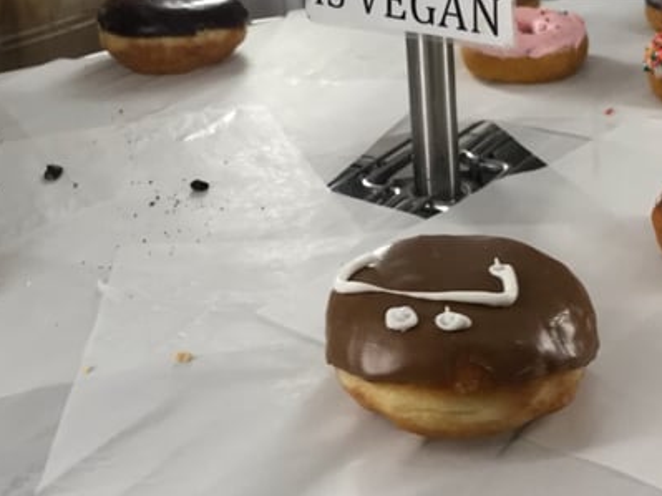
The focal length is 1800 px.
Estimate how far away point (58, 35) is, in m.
1.187
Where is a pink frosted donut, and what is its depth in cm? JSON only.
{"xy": [533, 48], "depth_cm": 107.8}
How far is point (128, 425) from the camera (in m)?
0.724
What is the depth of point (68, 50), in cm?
118.3
